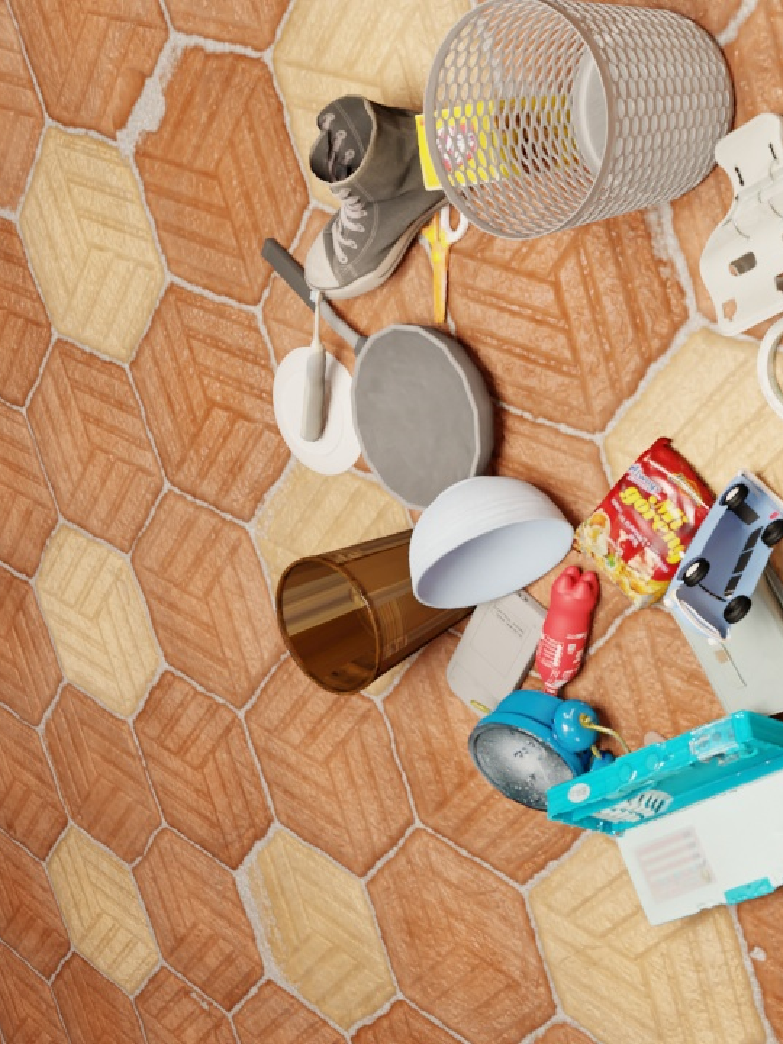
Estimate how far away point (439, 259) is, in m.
1.193
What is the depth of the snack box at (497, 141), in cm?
106.5
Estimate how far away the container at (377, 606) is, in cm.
125.8
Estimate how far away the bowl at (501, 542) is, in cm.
118.5
